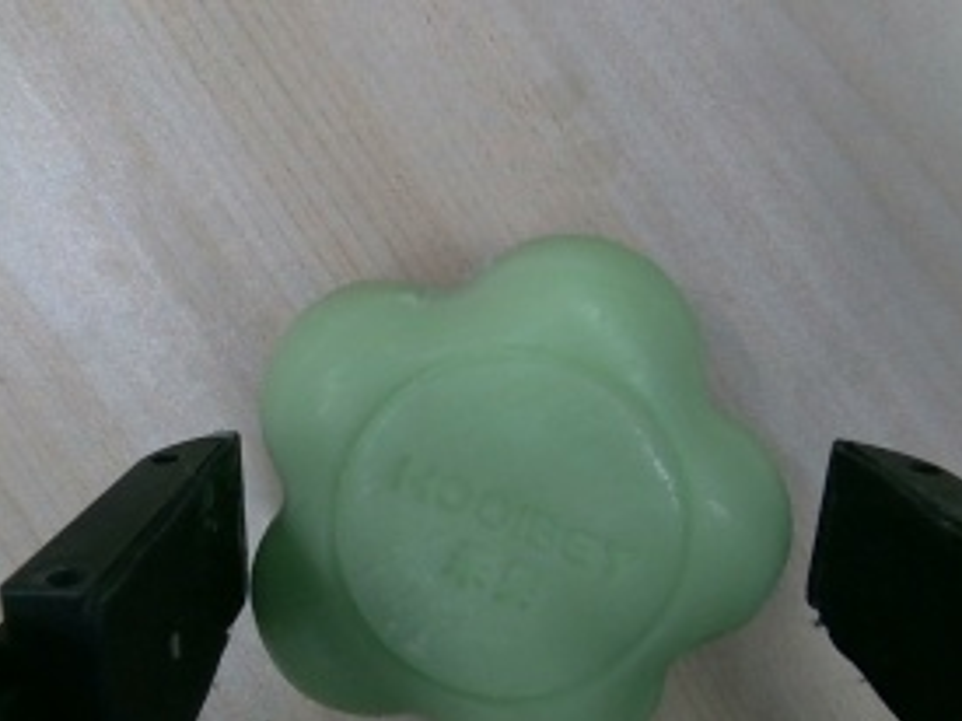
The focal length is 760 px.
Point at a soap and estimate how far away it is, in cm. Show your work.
Pixel: (519, 509)
Edges: (278, 511), (788, 511)
Size in the image = 788 − 278 = 510 px
True size ≈ 5.7 cm
Distance = focal length × true size ÷ size in the image = 760 × 5.7 ÷ 510 = 8.5 cm
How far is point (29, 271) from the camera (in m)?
0.114
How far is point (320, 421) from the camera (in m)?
0.082
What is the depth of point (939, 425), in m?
0.113
